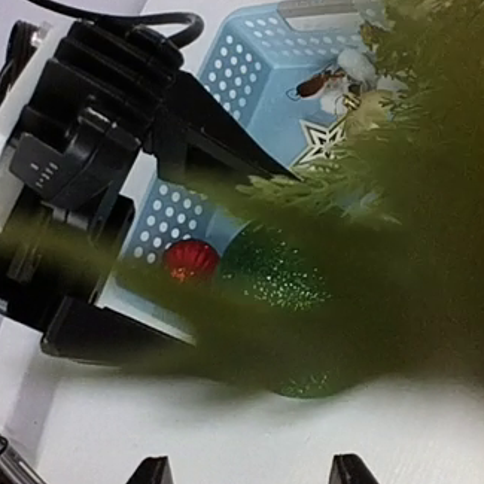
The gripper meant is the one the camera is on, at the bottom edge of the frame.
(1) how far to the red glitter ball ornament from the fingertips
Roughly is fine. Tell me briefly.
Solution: Approximately 344 mm.
